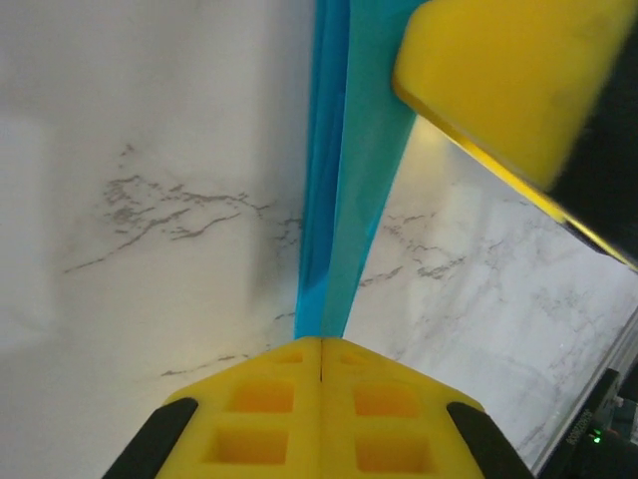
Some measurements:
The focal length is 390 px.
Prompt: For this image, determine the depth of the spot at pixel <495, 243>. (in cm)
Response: 16.5 centimeters

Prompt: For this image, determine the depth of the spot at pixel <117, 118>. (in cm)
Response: 6.3 centimeters

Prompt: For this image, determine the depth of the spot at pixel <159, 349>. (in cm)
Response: 7.7 centimeters

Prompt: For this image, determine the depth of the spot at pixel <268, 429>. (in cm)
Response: 5.7 centimeters

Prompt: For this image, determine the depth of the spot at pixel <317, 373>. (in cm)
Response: 7.2 centimeters

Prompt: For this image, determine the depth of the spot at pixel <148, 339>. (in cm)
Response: 7.5 centimeters

